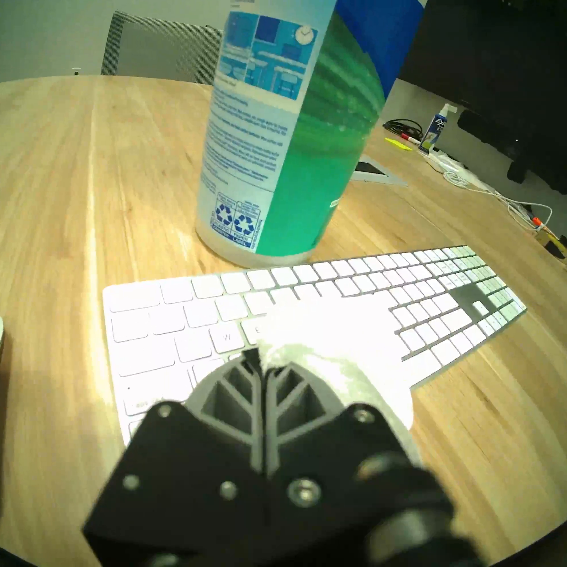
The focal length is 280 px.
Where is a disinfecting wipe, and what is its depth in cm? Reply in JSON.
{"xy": [308, 69], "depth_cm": 12.0}
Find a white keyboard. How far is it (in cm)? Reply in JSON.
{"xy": [173, 329], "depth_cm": 14.5}
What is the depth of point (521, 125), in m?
0.70
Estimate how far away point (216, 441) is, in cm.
6.5
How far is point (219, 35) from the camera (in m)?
0.81
